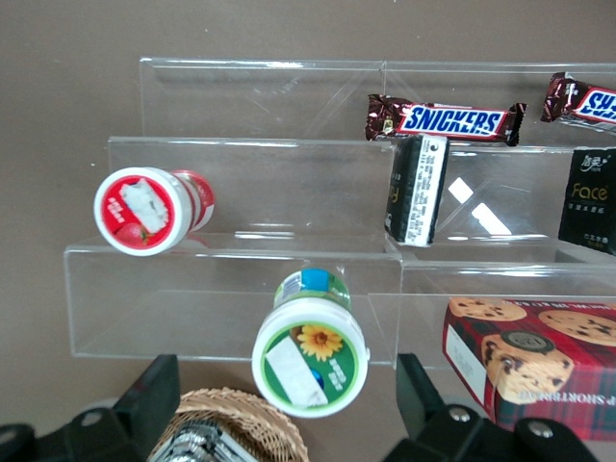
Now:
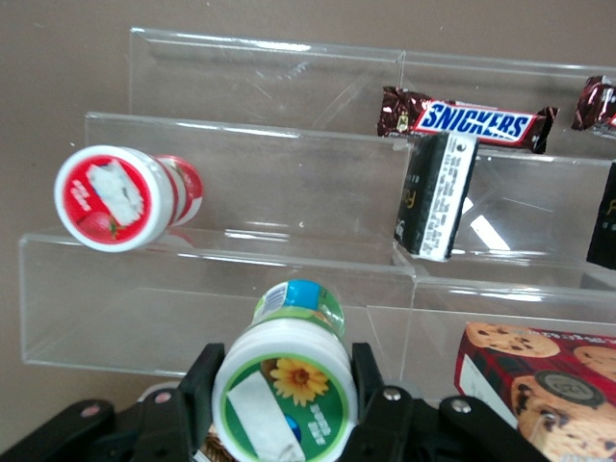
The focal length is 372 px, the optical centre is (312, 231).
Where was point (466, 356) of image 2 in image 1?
[449, 326]
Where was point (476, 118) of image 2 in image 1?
[454, 118]
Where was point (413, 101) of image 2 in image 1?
[396, 106]
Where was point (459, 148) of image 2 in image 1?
[432, 148]
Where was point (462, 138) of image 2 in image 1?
[434, 139]
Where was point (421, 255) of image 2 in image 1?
[406, 242]
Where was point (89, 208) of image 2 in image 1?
[123, 220]
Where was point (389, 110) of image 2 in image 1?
[375, 115]
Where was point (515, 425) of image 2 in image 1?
[484, 374]
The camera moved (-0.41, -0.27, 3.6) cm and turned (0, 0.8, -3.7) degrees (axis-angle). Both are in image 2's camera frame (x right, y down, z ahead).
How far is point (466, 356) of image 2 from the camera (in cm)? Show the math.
Same point in image 1: (449, 326)
Lens distortion: small
With the camera's turn undone = (449, 326) rotated by (0, -0.8, 3.7) degrees = (437, 334)
Parallax in x = 437 - 466 = -29 px
Pixels from centre = 437 - 312 = 125 px
Depth = (focal length × move right - pixels from centre × move ahead) / parallax = (372 × (-0.41) - 125 × 3.6) / (-29) = (-152.52 - 450) / (-29) = -602.52 / (-29) = 20.8 cm
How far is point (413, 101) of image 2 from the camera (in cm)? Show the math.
Same point in image 1: (396, 106)
Lens distortion: small
With the camera's turn undone = (396, 106) rotated by (0, -0.8, 3.7) degrees = (398, 112)
Parallax in x = 398 - 413 = -15 px
Pixels from centre = 398 - 312 = 86 px
Depth = (focal length × move right - pixels from centre × move ahead) / parallax = (372 × (-0.41) - 86 × 3.6) / (-15) = (-152.52 - 309.6) / (-15) = -462.12 / (-15) = 30.8 cm
